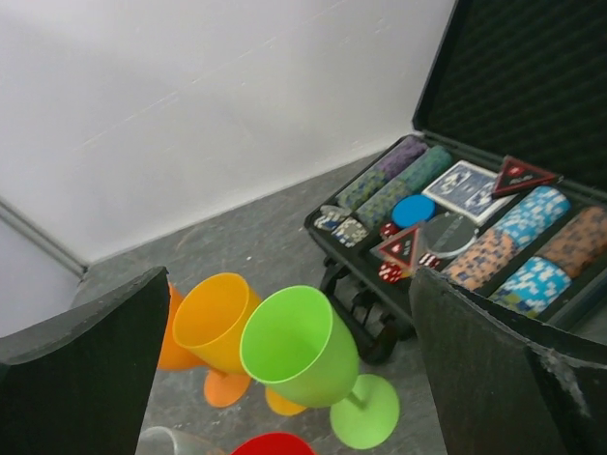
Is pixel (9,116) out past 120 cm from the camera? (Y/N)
N
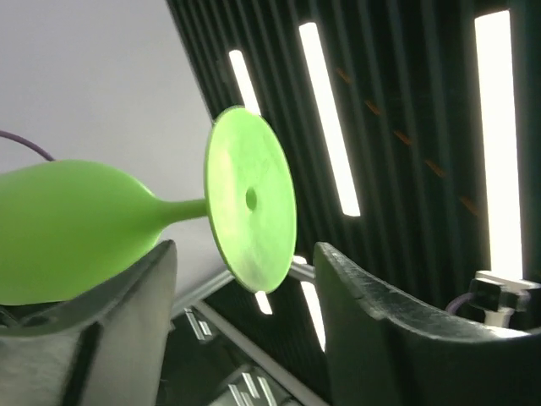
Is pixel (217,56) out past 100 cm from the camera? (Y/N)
Y
